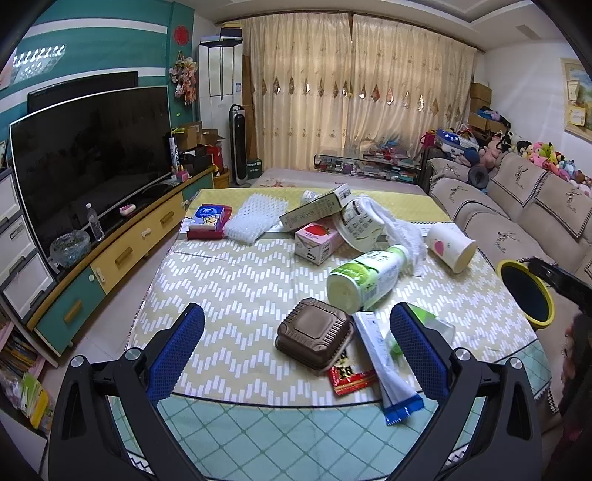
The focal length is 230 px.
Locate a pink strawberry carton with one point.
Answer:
(318, 238)

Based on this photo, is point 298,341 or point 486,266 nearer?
point 298,341

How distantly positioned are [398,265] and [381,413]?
7.78 inches

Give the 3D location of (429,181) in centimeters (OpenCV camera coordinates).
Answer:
(146.6, -67.6, 207.4)

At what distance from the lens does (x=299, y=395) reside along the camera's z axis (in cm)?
19.0

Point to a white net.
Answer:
(401,225)

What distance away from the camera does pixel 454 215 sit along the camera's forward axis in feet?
4.90

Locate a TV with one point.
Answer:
[92,158]

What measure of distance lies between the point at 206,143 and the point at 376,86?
2171 mm

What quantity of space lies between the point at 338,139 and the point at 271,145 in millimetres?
909

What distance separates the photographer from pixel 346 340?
0.747 ft

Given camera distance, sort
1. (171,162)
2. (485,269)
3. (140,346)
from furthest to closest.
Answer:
(171,162) > (485,269) > (140,346)

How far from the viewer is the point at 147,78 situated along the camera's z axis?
4.534 feet

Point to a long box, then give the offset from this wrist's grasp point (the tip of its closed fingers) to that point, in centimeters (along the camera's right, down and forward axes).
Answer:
[315,205], offset (3.5, -9.8, 23.9)

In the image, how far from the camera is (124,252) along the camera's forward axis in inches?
46.84

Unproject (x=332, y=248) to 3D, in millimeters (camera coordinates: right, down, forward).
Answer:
(64, 7, 369)

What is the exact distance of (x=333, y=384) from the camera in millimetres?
193

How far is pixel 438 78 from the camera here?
1861 millimetres

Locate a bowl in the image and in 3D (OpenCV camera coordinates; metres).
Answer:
(357, 221), at (0.101, -0.036, 0.350)

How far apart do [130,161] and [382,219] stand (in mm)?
1855

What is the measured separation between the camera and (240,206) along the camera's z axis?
0.49 m

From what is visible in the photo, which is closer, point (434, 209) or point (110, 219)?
point (434, 209)

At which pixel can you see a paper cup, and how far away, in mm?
(449, 245), 330 mm
